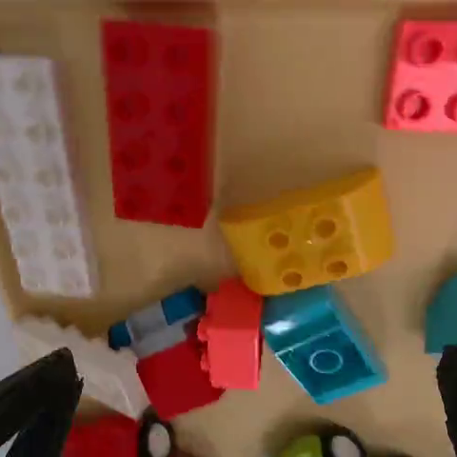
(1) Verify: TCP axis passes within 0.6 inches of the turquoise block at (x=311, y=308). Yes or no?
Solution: No
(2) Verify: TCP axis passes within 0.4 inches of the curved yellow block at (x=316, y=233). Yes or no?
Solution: No
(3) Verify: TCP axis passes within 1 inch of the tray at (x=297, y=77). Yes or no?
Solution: No
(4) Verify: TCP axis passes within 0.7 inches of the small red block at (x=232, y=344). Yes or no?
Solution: No
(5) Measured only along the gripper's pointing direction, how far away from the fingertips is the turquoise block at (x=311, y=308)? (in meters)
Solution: 0.048 meters
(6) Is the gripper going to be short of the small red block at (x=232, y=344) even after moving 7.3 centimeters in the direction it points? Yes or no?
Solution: No
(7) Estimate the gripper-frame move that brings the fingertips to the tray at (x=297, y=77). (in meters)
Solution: 0.013 meters to the right, then 0.064 meters up, then 0.070 meters forward
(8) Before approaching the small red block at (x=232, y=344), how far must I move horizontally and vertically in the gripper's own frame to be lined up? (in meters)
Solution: 0.010 meters to the left, then 0.030 meters down
